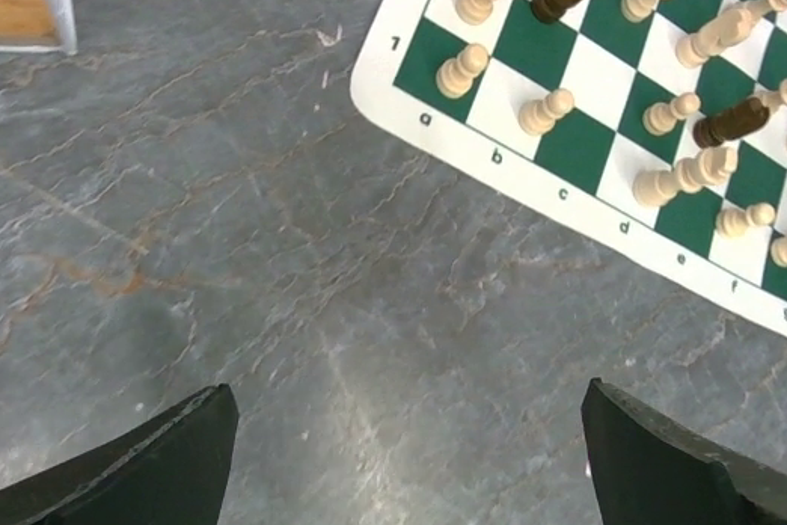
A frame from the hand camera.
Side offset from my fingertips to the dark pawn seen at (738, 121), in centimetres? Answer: 16.0 to the right
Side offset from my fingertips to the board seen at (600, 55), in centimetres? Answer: 9.4 to the right
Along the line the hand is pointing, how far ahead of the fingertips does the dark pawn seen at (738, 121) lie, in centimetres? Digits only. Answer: 19.5
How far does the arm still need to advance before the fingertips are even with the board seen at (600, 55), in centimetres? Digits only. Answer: 22.6
